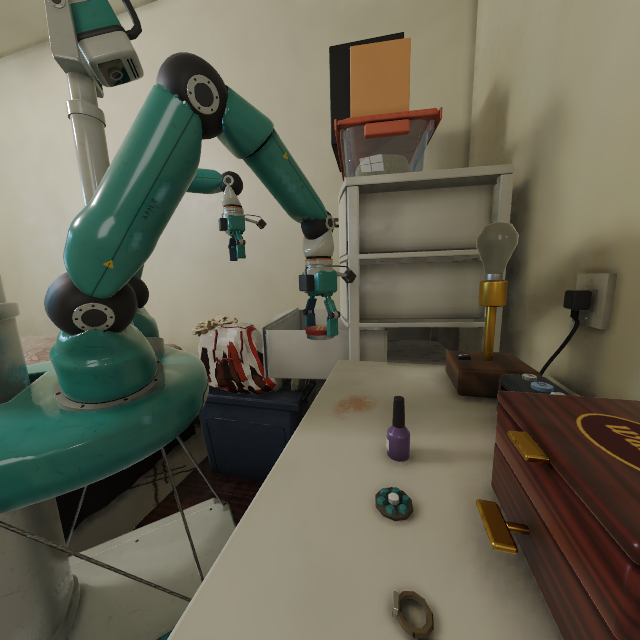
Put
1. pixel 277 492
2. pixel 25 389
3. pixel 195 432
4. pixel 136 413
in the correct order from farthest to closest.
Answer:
1. pixel 195 432
2. pixel 25 389
3. pixel 136 413
4. pixel 277 492

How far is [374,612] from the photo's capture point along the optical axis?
16.9 cm

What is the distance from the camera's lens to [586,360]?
17.87 inches

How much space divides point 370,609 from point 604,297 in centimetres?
51.3

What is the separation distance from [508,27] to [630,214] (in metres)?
0.833

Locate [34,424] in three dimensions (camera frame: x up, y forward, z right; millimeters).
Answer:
(-151, 383, -411)

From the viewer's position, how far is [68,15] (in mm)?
458

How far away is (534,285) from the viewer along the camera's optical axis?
62.2cm

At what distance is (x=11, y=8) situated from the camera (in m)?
1.431

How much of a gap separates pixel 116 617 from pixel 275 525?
0.756m

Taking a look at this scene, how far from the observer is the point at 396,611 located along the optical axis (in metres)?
0.164

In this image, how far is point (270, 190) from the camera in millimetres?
485

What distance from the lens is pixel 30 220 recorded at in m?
1.913

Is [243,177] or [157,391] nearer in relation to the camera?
[157,391]

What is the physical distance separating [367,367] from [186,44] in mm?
1943

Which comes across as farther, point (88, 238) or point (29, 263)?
point (29, 263)

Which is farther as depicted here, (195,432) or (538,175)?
(195,432)

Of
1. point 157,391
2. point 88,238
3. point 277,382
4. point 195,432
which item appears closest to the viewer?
point 88,238

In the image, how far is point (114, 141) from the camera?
1624 millimetres

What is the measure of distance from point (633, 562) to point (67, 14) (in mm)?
913

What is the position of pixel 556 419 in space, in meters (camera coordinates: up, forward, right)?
(-0.074, 0.197, 0.175)

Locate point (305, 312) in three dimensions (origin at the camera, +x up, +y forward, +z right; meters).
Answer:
(0.018, 0.637, -0.035)

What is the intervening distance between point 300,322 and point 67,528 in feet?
3.972
